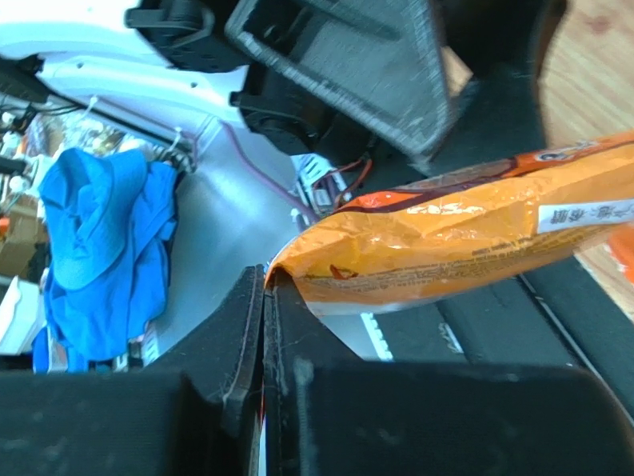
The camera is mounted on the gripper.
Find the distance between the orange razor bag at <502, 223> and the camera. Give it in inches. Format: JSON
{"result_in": 4.9}
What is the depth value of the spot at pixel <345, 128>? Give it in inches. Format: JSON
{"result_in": 18.6}
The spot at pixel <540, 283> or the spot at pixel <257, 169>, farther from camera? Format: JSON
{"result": "spot at pixel <257, 169>"}
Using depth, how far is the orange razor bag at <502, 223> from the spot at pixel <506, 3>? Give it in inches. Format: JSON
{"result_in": 6.0}
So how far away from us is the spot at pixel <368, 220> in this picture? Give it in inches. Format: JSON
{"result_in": 5.0}
